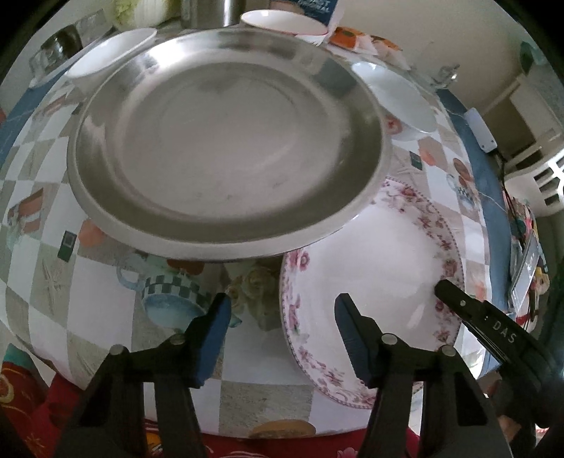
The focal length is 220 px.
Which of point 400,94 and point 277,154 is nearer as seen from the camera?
point 277,154

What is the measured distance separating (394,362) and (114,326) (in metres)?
0.166

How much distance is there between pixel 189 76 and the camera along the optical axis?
0.145m

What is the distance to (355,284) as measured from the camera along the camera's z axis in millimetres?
154

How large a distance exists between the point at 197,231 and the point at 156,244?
0.082 ft

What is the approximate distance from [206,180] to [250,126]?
5.6 centimetres

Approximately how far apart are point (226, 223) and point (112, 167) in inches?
3.78

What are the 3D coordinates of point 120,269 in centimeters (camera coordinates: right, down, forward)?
(-11.5, 2.0, 12.3)

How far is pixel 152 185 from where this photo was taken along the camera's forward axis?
0.391 feet

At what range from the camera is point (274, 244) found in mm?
93

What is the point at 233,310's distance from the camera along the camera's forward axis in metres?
0.136

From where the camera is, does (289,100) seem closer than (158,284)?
No

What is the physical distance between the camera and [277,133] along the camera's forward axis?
146 millimetres

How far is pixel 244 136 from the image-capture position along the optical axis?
14.1 centimetres

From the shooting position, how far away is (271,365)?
13.1 cm

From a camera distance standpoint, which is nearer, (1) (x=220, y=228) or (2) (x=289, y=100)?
(1) (x=220, y=228)

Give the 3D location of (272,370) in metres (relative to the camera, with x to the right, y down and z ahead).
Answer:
(-0.006, 0.088, 0.130)

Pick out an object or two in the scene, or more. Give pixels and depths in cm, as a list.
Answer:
- floral-rimmed white plate [381,278]: 16.0 cm
- large steel plate [225,140]: 13.7 cm
